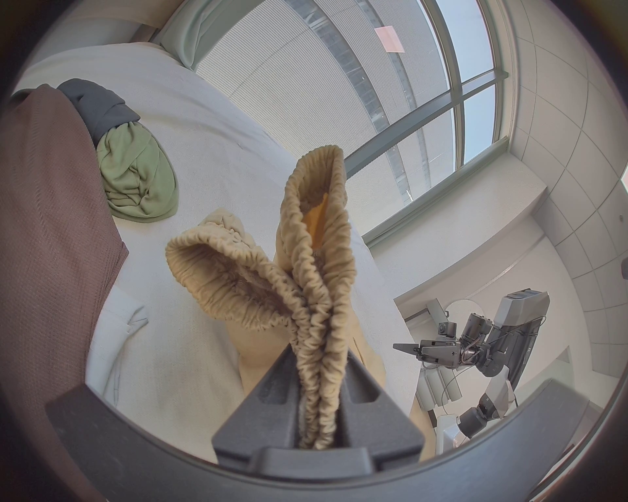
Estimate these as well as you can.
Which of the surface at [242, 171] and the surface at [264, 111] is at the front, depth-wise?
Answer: The surface at [242, 171]
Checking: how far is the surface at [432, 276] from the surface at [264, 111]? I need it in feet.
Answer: Approximately 7.2 ft
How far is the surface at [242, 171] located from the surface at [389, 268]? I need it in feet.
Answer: Approximately 6.6 ft
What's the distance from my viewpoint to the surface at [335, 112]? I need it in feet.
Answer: Approximately 3.3 ft
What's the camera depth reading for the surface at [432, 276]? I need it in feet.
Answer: Approximately 5.5 ft
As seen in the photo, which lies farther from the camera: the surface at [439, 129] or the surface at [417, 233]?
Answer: The surface at [417, 233]
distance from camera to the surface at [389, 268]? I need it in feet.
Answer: Approximately 6.5 ft
